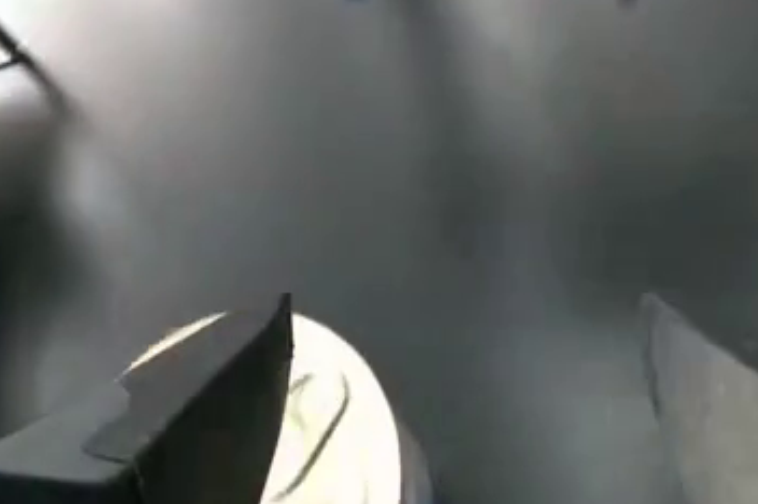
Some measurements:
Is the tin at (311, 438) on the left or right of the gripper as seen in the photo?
left

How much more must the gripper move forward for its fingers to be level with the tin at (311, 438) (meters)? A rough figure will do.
0.03

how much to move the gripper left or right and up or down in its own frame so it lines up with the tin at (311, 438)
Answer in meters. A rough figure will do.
left: 0.03 and down: 0.04

